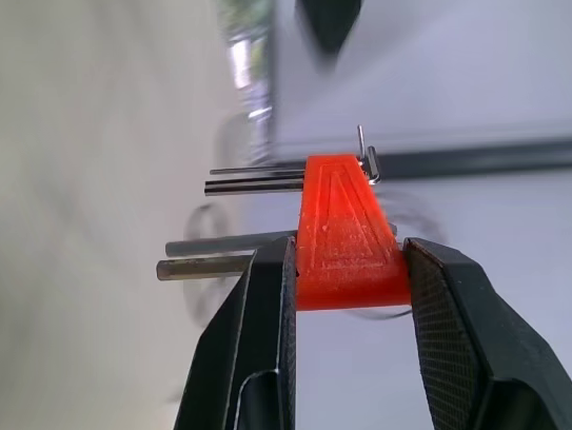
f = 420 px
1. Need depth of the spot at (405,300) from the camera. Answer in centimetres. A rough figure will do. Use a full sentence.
From the lens, the spot at (405,300) is about 10 centimetres away.
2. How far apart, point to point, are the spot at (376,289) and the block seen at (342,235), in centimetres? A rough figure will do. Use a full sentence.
A straight line from the spot at (376,289) to the block seen at (342,235) would be 2 centimetres long.
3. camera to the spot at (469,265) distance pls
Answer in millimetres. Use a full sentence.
The z-distance from the camera to the spot at (469,265) is 77 millimetres.
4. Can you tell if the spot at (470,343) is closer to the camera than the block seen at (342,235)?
Yes.
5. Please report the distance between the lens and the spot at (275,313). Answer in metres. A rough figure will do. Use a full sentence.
The camera sees the spot at (275,313) at a depth of 0.07 metres.
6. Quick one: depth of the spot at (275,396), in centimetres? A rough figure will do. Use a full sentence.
The z-distance from the camera to the spot at (275,396) is 6 centimetres.
